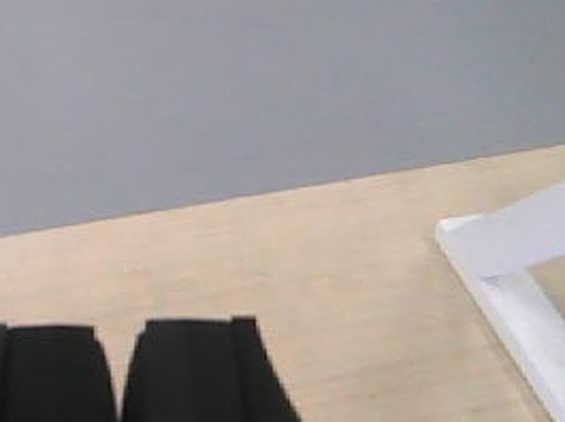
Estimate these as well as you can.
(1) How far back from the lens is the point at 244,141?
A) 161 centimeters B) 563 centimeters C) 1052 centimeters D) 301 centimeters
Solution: A
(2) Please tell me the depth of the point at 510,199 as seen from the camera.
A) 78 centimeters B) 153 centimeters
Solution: B
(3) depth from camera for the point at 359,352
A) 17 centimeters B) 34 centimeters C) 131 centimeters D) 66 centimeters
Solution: C
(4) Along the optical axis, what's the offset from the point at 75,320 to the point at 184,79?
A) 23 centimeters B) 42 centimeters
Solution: B
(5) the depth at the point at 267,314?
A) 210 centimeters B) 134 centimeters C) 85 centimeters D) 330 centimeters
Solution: B
